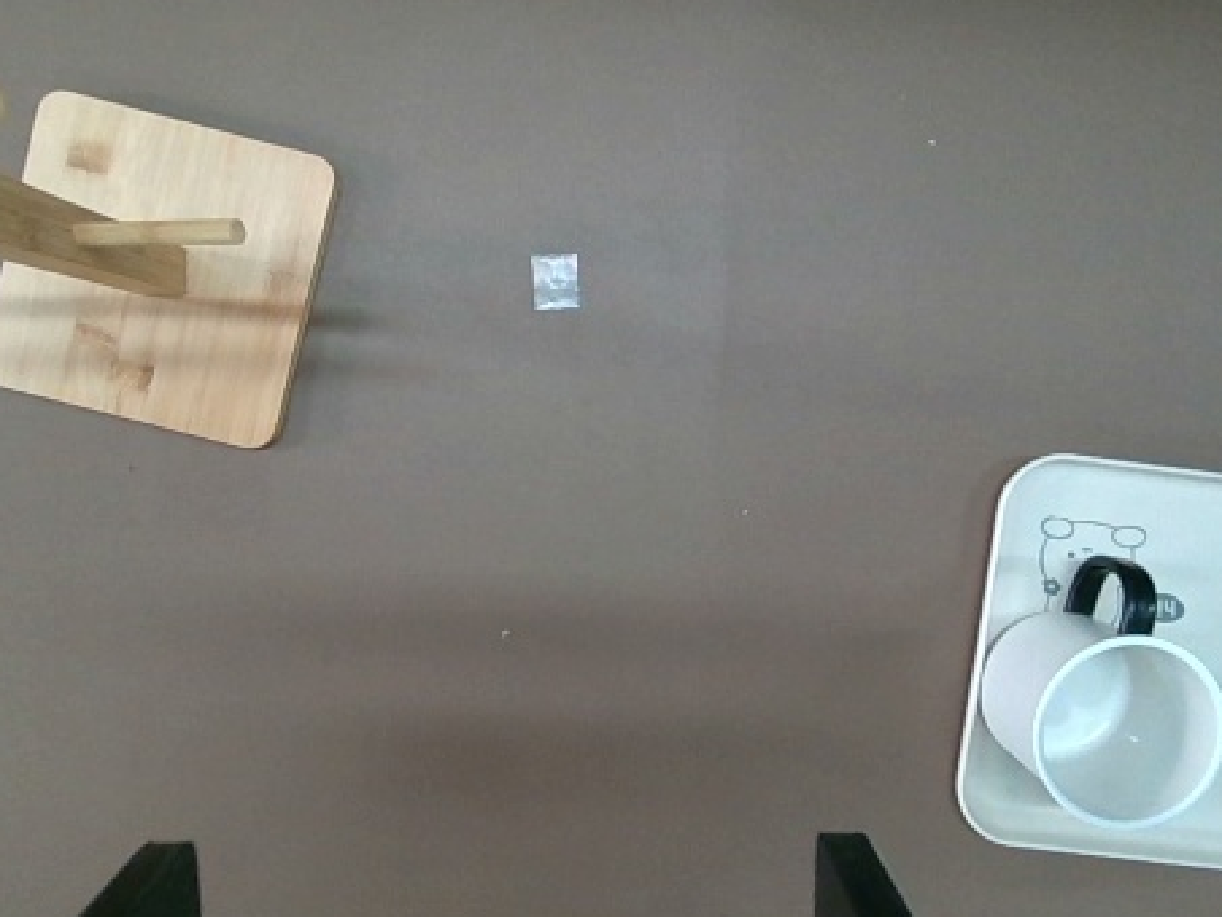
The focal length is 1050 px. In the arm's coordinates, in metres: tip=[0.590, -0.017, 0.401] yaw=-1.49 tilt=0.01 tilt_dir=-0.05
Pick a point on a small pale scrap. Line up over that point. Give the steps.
Small pale scrap: at (551, 268)
Where the gripper would land: (561, 526)
Error right in the image ≈ -0.003 m
Error up in the image ≈ 0.140 m
Image right, in the arm's axes = (cos(yaw), sin(yaw)) = (cos(-1.49), sin(-1.49)) = (0.081, -0.997)
Image up, in the arm's axes = (-sin(yaw), cos(yaw)) = (0.997, 0.081)
Move = error right * image right + error up * image up = -0.003 * (0.081, -0.997) + 0.140 * (0.997, 0.081) = (0.139, 0.014) m
Goal = tip + move = (0.590, -0.017) + (0.139, 0.014) = (0.729, -0.003) m
Length of the move = sqrt(0.139^2 + 0.014^2) = 0.140 m
Lined up to begin with (within 0.02 m)? 0.140 >= 0.02, so no
